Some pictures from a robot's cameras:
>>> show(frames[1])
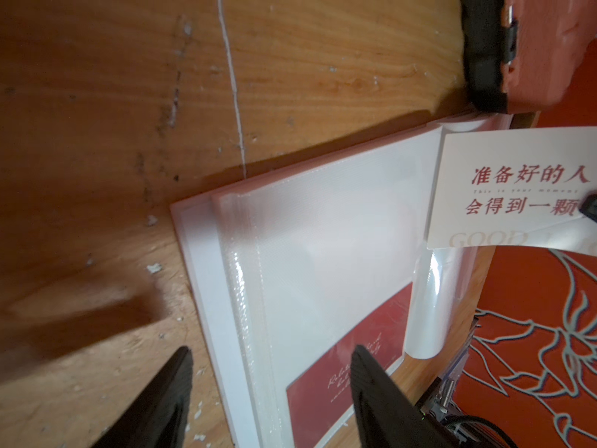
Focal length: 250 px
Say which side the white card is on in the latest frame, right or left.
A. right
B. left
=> A
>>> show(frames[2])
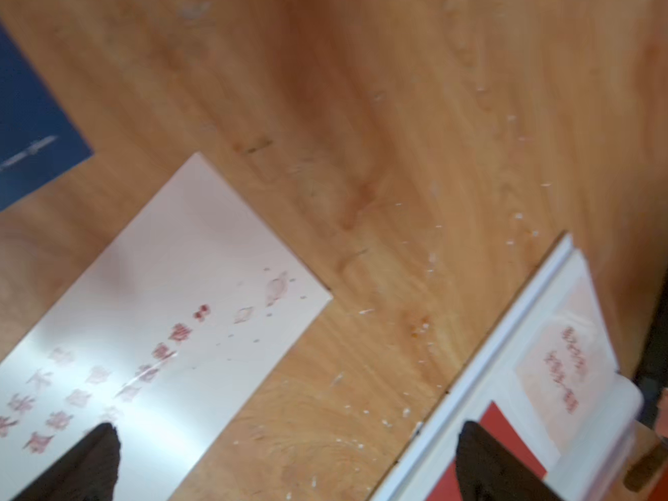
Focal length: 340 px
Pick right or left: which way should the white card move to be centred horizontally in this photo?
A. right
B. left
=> A
